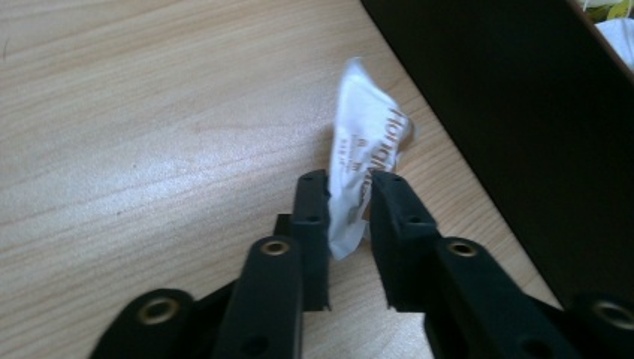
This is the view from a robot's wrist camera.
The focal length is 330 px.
From where the picture was taken, the point at (380, 62) is about one hundred forty millimetres away.
The scene depth at the point at (231, 181) is one hundred fourteen millimetres.
The point at (597, 42) lies at roughly seventy-eight millimetres from the camera.
Along the camera's viewing axis, the point at (389, 337) is one hundred ten millimetres out.
Between the point at (204, 178) and the point at (579, 91), the one that comes first in depth is the point at (579, 91).
In the real scene, the point at (204, 178) and the point at (231, 181) are separated by nine millimetres, point to point.
The estimated depth of the point at (530, 284) from the camera is one hundred twenty-four millimetres.
